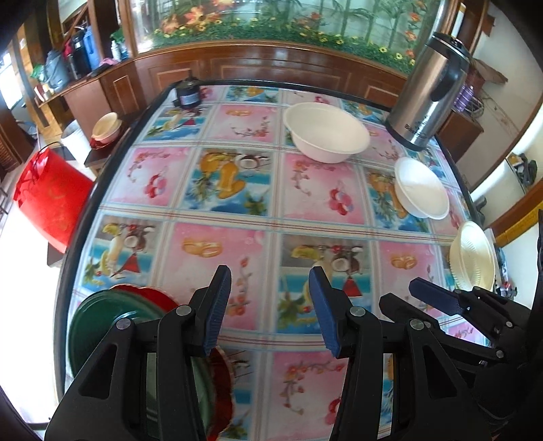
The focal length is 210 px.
pixel of the fruit-patterned tablecloth:
(237,190)
small dark jar position in the image:
(188,93)
sensor-to-pixel (168,273) distance:
23.4 cm
lens-to-table located at (220,234) distance:
26.4 cm
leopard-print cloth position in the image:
not in this picture
